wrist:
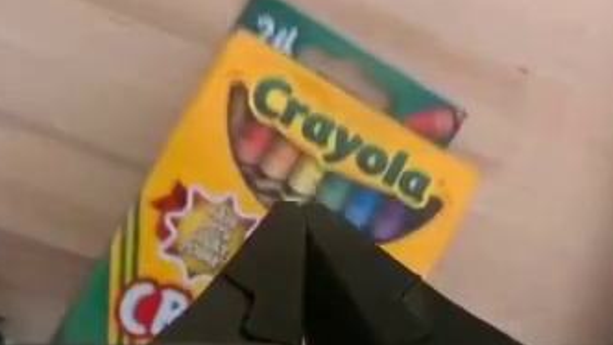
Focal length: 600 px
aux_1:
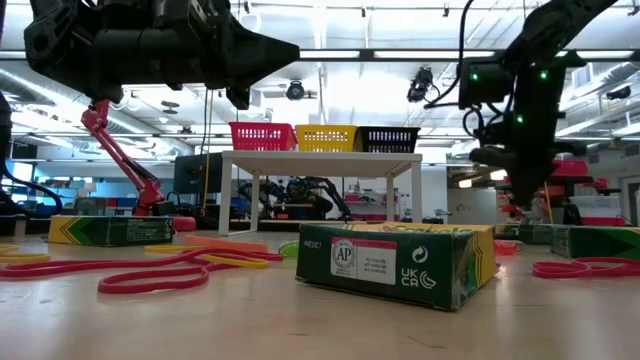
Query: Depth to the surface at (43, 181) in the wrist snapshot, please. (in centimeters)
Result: Maybe 15.0cm.
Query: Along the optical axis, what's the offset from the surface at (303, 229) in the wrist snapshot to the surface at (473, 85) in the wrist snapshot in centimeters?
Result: By about 8.8cm.
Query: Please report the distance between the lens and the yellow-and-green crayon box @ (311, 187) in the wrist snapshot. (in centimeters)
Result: The yellow-and-green crayon box @ (311, 187) in the wrist snapshot sits about 14.2cm away.
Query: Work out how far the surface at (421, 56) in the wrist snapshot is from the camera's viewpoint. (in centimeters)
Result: That's 17.6cm.
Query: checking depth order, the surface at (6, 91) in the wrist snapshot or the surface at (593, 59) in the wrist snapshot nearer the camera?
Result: It's the surface at (6, 91) in the wrist snapshot.
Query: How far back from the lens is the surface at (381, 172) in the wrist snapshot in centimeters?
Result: The camera is 14.7cm from the surface at (381, 172) in the wrist snapshot.
